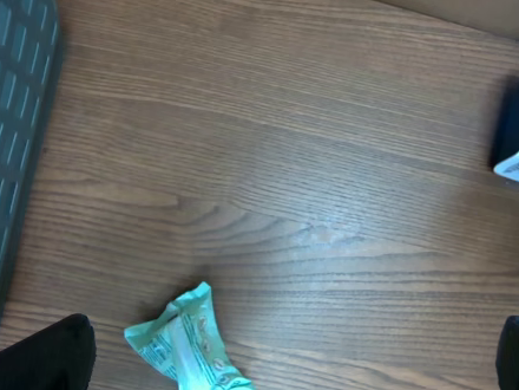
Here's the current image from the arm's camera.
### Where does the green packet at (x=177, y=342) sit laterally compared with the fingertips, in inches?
Maybe 3.6in to the left.

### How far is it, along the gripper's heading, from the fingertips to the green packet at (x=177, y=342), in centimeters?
16.0cm or so.

